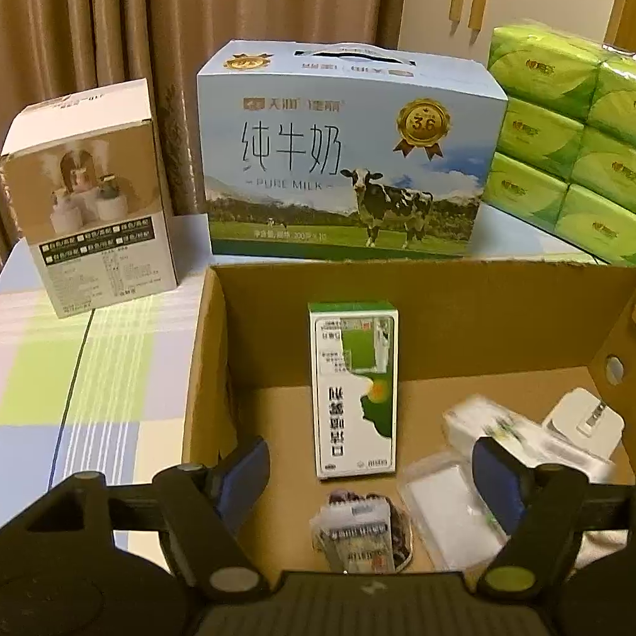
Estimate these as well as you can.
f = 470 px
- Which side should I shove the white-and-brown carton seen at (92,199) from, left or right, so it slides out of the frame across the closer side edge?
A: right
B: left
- A
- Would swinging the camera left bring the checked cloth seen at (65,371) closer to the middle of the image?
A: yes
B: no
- A
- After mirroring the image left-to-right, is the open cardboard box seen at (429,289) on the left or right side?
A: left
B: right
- A
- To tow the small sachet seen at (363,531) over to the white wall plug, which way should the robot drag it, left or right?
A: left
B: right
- B
